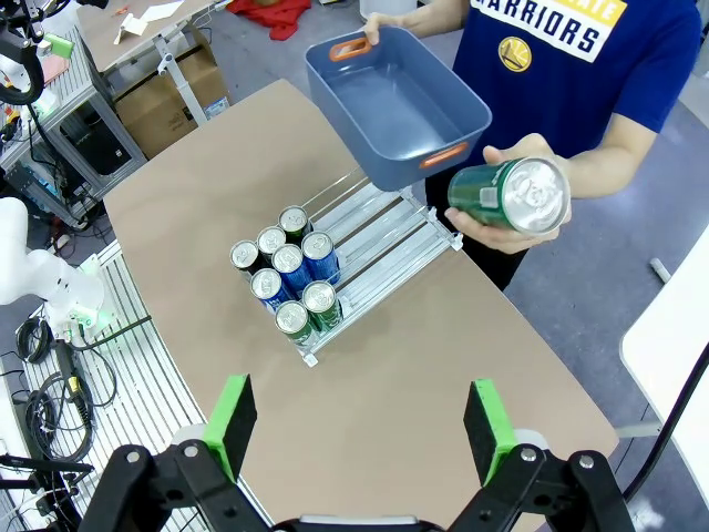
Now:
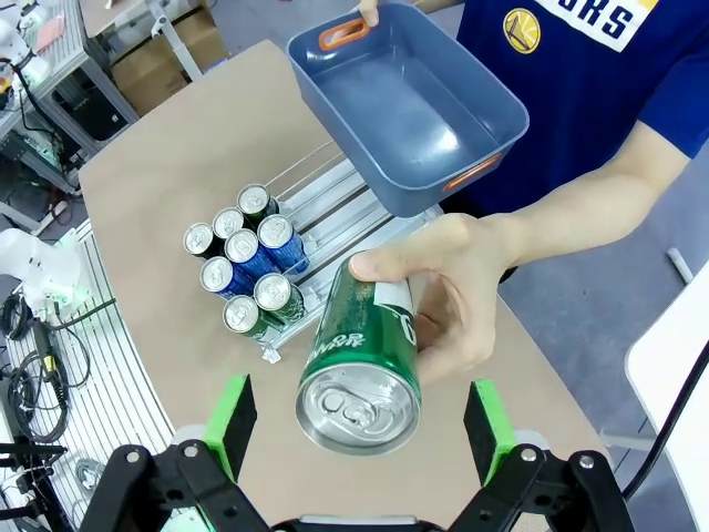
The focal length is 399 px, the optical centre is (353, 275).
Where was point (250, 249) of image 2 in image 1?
[296, 261]
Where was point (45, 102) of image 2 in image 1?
[53, 134]
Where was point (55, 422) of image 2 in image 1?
[79, 443]
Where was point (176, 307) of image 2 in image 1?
[214, 321]
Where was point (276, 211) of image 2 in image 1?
[311, 230]
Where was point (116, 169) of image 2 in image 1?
[144, 196]
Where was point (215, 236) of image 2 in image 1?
[260, 251]
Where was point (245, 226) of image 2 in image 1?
[287, 242]
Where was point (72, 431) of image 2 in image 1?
[97, 451]
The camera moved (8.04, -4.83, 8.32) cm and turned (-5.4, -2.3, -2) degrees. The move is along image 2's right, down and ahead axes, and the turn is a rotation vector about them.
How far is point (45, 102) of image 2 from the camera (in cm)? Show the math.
Same point in image 1: (53, 134)
Lens distortion: too large to triangulate
Depth ≈ 125.9 cm
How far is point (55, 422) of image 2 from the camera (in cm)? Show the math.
Same point in image 1: (79, 443)
Lens distortion: too large to triangulate
Depth ≈ 77.0 cm
